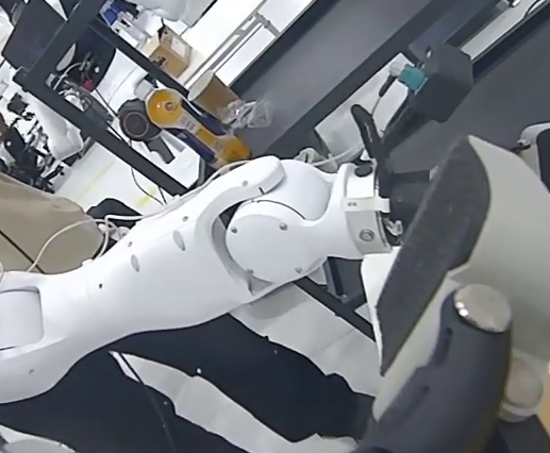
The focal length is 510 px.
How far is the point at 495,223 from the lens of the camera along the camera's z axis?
8.6cm

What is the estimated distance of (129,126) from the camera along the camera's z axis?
0.745m

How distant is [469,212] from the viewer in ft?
0.297

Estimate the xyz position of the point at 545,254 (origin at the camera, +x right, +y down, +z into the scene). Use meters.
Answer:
(0.041, 0.004, 0.087)

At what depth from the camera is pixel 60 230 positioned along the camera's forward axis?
2.736ft

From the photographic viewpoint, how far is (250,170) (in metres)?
0.459

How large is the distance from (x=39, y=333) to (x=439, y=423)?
19.67 inches

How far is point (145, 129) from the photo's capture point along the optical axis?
74.6 cm

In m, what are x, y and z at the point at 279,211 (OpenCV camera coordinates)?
(0.004, -0.009, 0.434)

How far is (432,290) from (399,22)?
0.641 metres

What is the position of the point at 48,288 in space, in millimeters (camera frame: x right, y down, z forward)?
(-219, 65, 503)

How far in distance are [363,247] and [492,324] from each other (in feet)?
1.178

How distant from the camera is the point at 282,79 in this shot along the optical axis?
0.855m

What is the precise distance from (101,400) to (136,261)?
0.504 metres

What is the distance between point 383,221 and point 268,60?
597mm

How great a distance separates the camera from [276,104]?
81.2 cm

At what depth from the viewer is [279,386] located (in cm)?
111.3

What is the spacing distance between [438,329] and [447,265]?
1.3 centimetres
